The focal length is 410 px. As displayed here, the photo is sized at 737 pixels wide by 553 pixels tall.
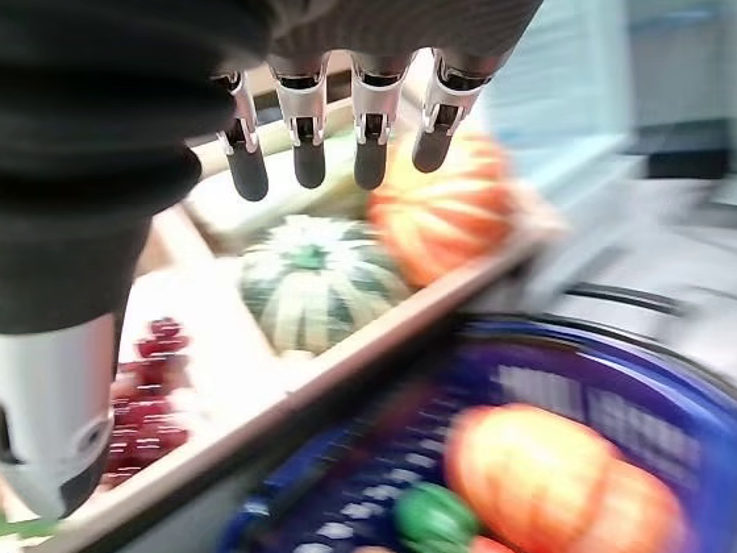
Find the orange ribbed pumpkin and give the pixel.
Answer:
(562, 490)

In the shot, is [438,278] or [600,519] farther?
[438,278]

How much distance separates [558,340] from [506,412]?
118 mm

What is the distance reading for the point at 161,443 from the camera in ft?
1.371

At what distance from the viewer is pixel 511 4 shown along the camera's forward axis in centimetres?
8.0

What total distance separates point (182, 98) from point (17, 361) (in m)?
0.055

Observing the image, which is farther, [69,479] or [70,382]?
[69,479]

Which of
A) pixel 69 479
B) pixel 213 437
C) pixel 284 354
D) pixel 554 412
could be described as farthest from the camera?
pixel 554 412

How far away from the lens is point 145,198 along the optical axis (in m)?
0.060

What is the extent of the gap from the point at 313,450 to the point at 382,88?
1.291 feet

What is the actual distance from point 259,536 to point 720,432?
43.6cm

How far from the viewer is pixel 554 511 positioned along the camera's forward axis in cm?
42.4

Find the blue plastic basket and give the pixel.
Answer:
(681, 412)

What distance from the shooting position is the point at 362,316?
48.4 centimetres

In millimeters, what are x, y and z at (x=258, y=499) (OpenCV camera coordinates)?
(-109, 221, 402)

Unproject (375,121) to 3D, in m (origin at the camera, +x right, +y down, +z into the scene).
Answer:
(0.002, -0.058, 0.158)

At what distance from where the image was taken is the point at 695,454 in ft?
1.364

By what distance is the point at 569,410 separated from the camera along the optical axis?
1.787 ft

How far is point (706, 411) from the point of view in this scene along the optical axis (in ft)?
1.385
